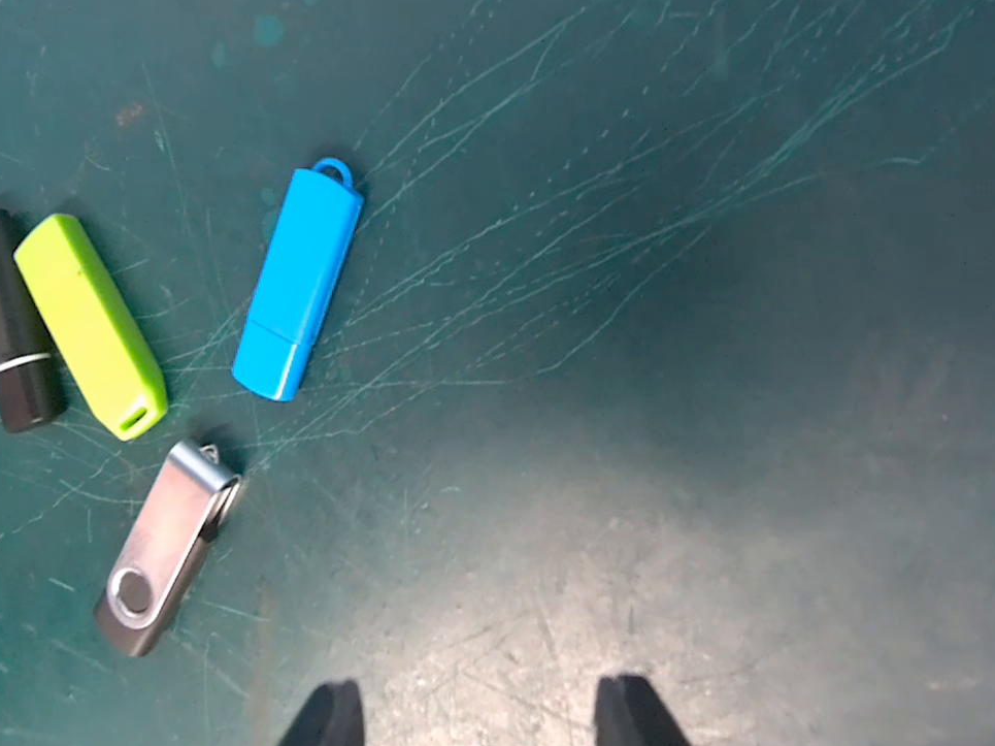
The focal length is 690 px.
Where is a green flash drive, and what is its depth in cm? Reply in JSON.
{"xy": [62, 268], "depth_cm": 18.6}
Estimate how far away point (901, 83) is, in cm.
13.4
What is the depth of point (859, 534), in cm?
14.0
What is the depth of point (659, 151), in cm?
14.7
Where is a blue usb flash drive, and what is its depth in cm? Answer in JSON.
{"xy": [323, 203], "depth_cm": 16.3}
